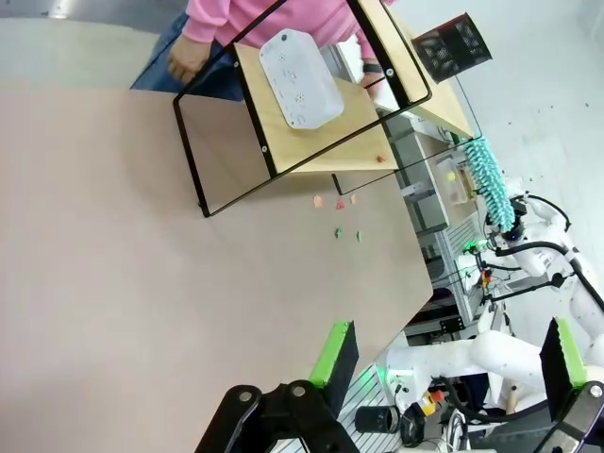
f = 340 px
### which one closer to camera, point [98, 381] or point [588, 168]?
Point [98, 381]

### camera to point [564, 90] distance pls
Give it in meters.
Approx. 1.867 m

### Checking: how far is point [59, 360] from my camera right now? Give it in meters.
Approx. 0.291 m

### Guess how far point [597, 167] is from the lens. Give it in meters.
Approx. 1.873 m

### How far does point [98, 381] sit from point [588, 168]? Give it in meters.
Approx. 2.926 m

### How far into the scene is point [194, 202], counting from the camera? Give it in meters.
Approx. 0.605 m

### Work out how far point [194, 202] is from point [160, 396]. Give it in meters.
Approx. 0.351 m

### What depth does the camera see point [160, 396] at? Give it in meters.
Approx. 0.399 m

